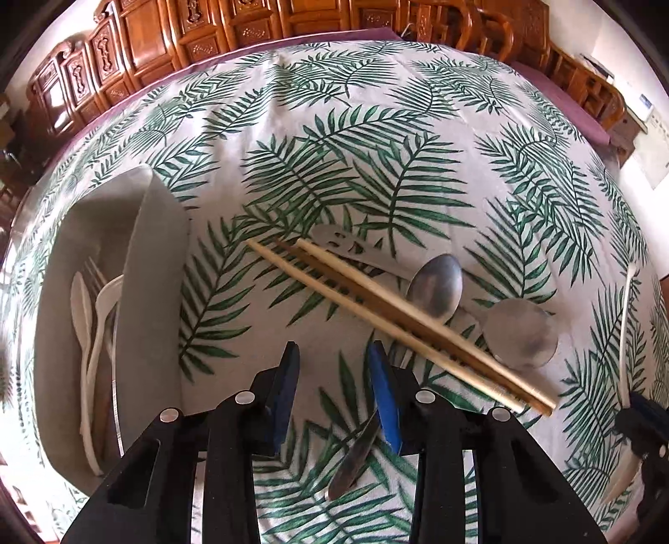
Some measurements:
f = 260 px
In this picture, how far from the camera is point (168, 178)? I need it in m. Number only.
0.186
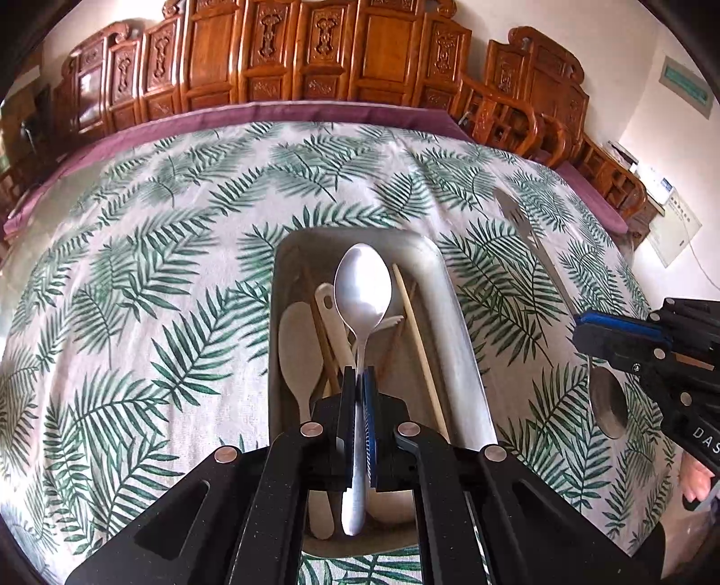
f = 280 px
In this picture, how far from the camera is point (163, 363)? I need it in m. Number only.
0.175
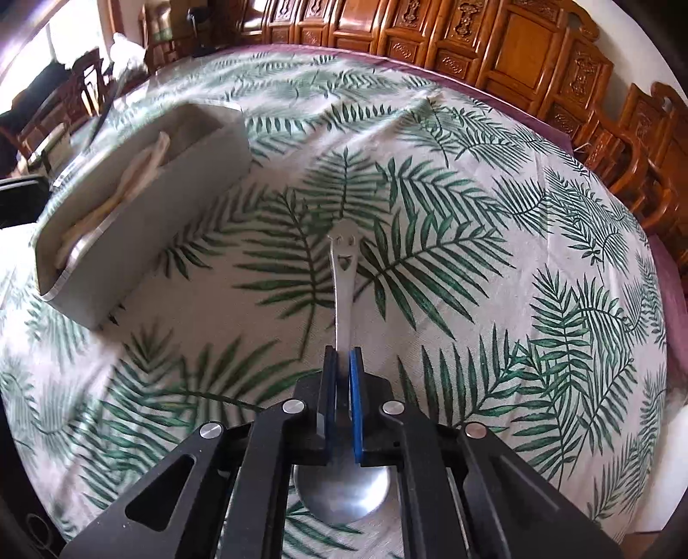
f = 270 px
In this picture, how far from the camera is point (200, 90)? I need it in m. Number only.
0.324
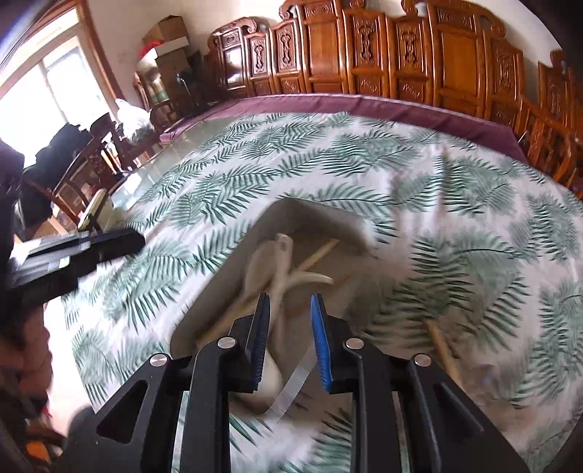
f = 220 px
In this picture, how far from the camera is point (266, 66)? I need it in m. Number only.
1.078
